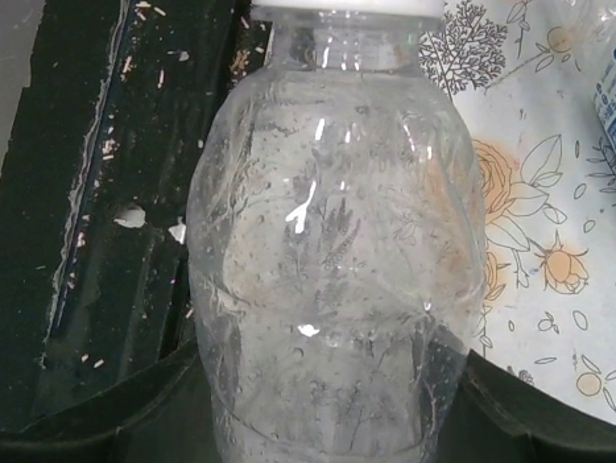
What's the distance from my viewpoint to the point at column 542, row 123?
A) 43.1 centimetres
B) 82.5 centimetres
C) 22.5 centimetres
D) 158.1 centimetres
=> C
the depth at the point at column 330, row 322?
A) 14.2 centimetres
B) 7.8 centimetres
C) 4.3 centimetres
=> B
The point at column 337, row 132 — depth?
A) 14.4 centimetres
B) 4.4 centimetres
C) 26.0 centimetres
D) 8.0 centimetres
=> D
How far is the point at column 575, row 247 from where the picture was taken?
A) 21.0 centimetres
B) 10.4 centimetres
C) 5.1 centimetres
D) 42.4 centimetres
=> A
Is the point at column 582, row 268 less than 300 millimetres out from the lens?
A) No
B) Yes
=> B
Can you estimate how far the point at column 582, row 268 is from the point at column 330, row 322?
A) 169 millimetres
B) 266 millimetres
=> A
